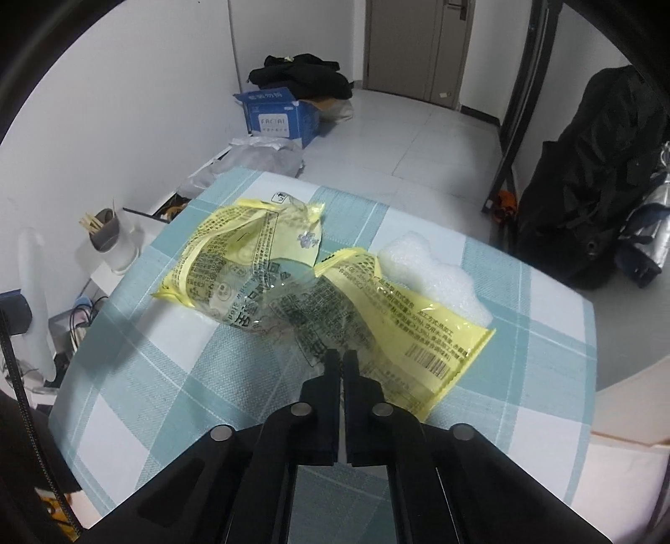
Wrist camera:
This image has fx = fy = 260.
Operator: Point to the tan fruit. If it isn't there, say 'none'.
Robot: none
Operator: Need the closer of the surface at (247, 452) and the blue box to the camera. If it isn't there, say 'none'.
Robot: The surface at (247, 452).
